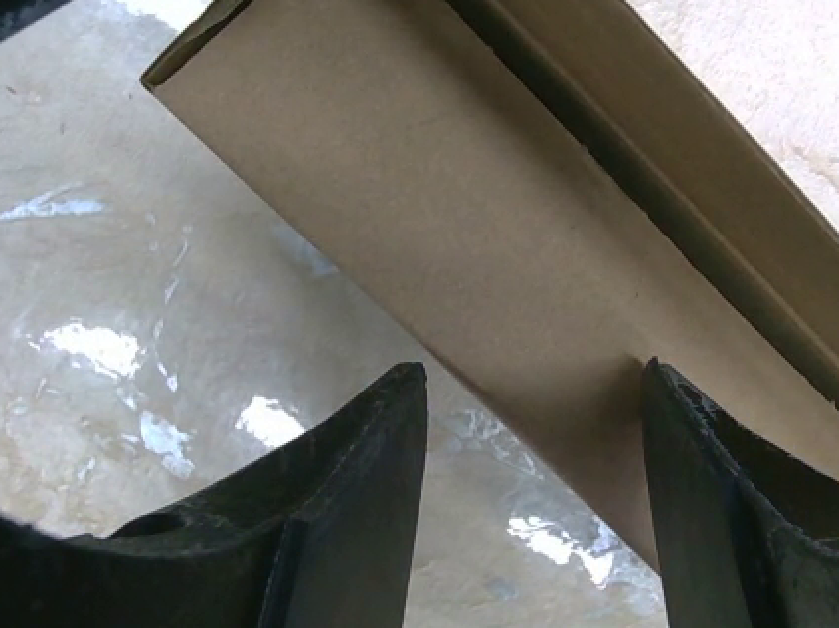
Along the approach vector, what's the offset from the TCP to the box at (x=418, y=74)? ~0.037 metres
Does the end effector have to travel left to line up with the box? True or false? True
